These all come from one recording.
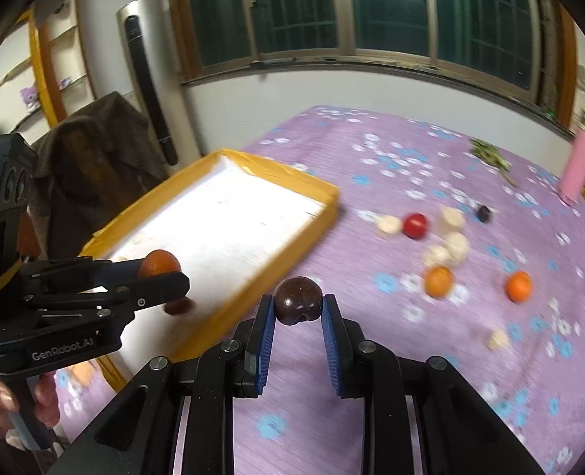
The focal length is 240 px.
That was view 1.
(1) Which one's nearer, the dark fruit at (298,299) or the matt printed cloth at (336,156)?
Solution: That's the dark fruit.
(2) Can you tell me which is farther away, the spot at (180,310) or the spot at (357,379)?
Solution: That would be the spot at (180,310).
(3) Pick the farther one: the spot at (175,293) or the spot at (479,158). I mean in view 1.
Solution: The more distant is the spot at (479,158).
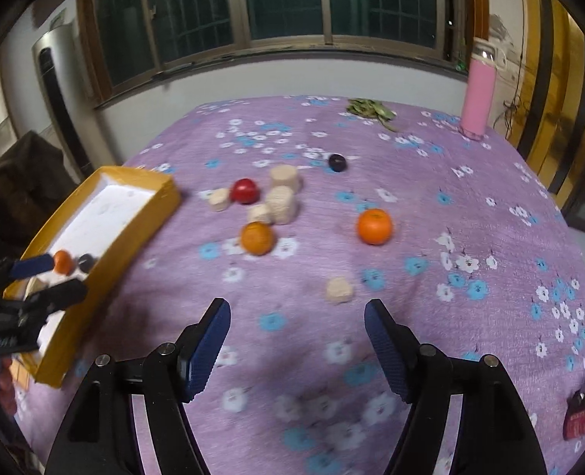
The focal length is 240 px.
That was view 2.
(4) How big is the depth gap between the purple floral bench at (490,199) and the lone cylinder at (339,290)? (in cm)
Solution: About 7.3 centimeters further away.
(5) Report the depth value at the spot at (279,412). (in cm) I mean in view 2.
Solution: Roughly 13.0 centimeters.
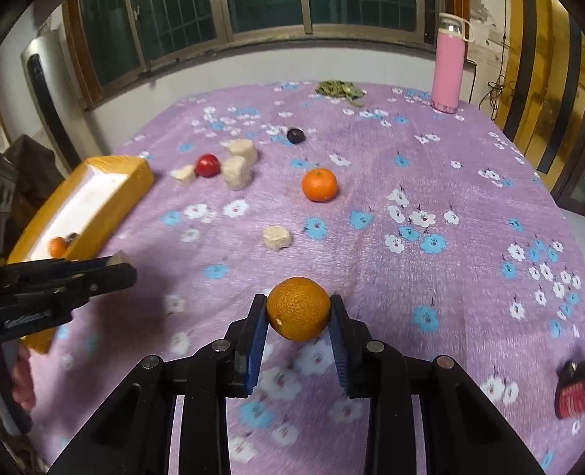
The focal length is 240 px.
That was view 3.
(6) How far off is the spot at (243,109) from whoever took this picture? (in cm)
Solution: It's about 44.3 centimeters away.
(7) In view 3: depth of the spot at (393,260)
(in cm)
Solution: I'd estimate 18.4 centimeters.
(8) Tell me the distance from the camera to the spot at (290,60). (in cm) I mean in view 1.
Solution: 109.9 centimeters, roughly.
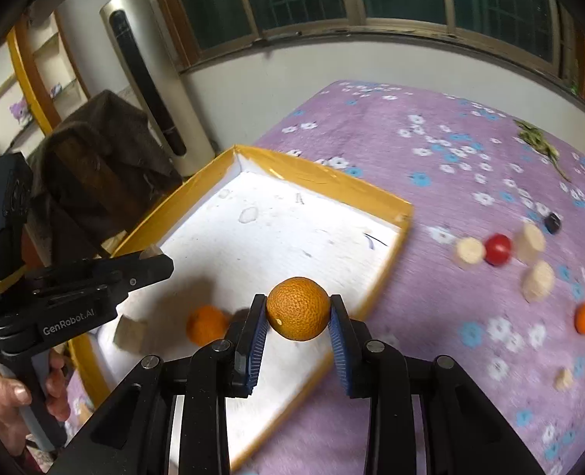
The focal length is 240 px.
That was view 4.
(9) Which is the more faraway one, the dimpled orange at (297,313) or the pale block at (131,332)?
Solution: It's the pale block.
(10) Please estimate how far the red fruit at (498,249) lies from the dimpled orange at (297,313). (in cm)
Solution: That's roughly 18.6 centimeters.
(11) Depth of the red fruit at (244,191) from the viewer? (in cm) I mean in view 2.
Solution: It's about 26.0 centimeters away.
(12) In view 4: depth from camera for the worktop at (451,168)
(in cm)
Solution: Around 25.0 centimeters.
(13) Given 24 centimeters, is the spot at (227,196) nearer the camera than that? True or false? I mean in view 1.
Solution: False.
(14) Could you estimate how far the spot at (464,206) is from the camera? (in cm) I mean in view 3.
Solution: Maybe 21.4 centimeters.
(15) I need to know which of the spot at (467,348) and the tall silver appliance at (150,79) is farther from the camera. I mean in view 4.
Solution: The tall silver appliance at (150,79) sits farther back.
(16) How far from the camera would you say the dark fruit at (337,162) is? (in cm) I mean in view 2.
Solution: It's roughly 29.5 centimeters from the lens.
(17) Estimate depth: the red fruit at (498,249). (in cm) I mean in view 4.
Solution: I'd say 14.9 centimeters.
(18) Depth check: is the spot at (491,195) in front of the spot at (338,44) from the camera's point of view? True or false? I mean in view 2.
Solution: True.
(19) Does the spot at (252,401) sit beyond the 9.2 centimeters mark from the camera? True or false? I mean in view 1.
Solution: True.
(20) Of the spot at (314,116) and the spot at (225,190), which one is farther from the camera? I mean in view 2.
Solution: The spot at (314,116) is the farther one.
